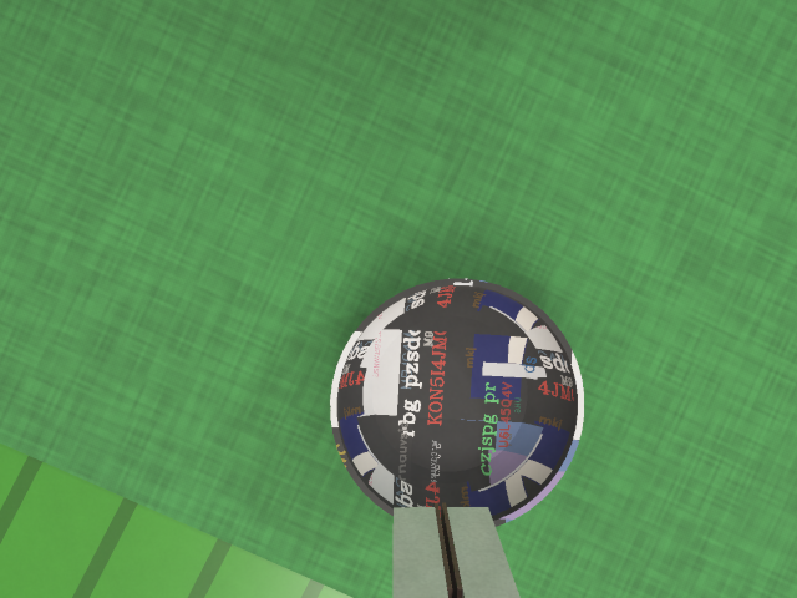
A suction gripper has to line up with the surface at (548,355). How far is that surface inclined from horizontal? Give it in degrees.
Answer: approx. 59 degrees
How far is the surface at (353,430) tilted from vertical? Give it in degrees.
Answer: approx. 30 degrees
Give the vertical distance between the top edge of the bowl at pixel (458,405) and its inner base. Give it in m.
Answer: approx. 0.027m
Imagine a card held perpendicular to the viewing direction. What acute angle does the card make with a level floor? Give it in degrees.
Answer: approx. 2 degrees
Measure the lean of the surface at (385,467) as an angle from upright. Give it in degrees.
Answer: approx. 40 degrees
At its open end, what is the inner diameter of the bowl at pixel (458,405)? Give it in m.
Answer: approx. 0.111m
